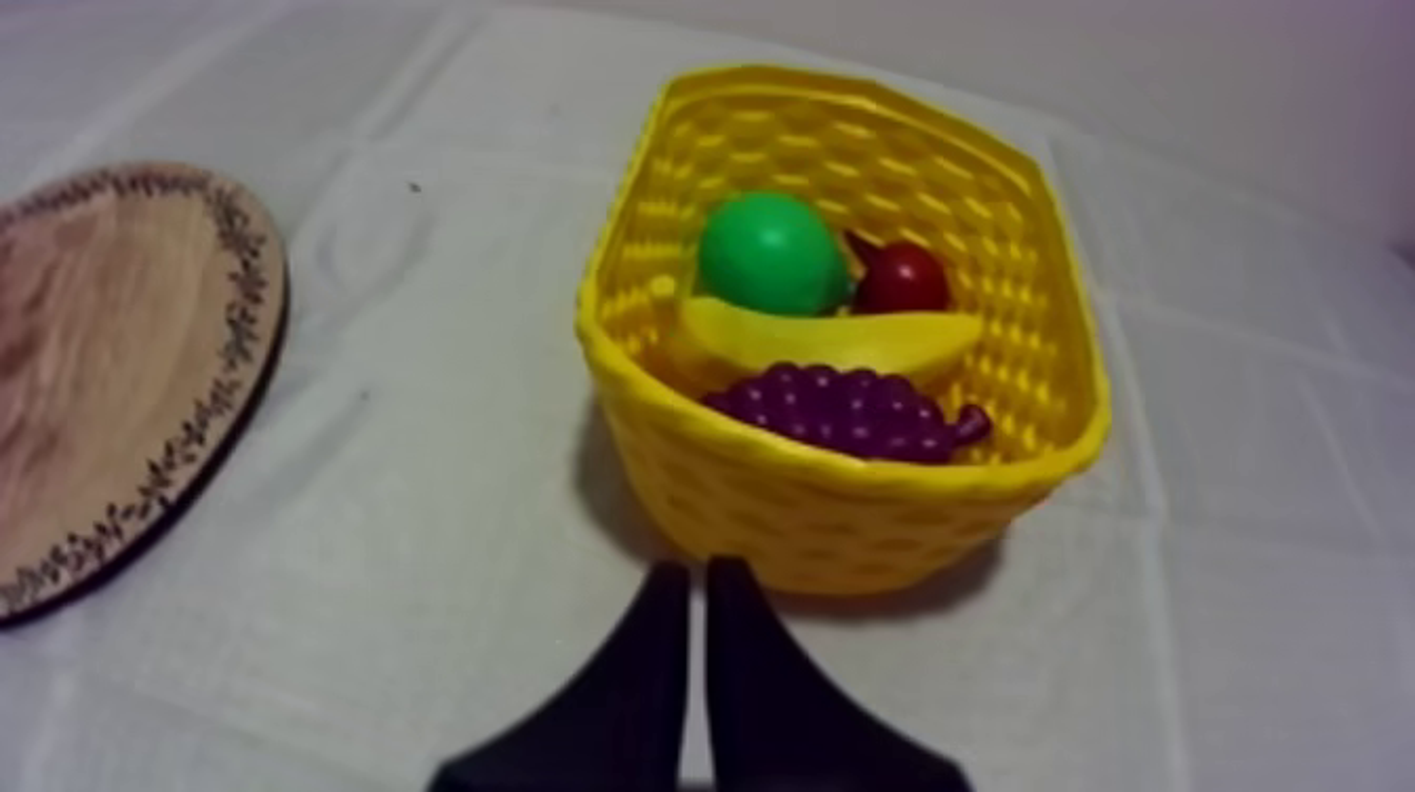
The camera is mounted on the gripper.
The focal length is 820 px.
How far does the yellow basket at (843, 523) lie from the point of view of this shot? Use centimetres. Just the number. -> 24.8
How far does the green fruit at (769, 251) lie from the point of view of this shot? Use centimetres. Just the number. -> 36.0
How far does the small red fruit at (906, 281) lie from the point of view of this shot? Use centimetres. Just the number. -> 38.5
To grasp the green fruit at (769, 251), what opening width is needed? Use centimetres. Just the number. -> 6.6
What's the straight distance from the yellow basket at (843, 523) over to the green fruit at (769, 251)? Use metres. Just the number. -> 0.154
